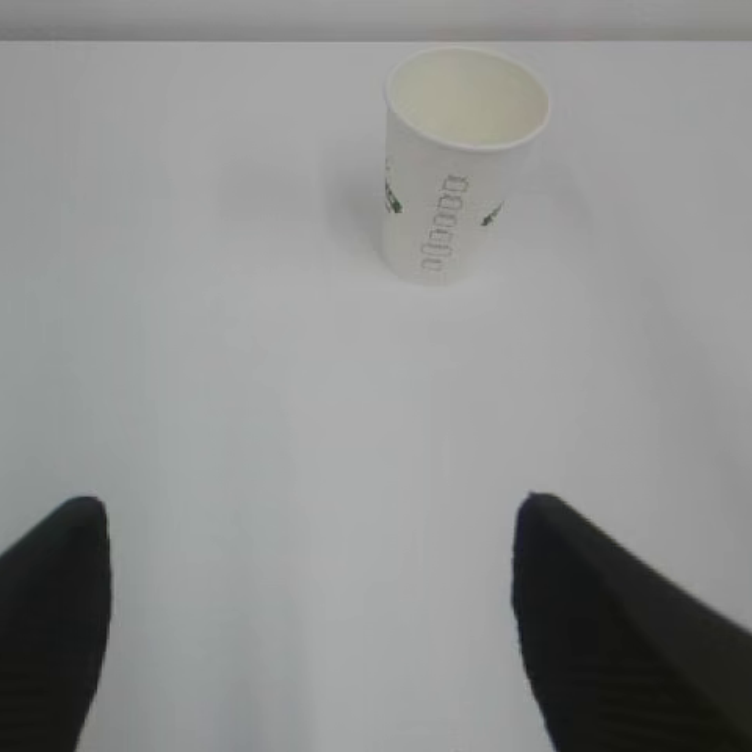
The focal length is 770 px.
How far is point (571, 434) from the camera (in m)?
0.415
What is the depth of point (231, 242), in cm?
49.4
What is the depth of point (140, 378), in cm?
42.6
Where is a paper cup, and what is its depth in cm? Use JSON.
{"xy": [466, 108], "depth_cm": 44.9}
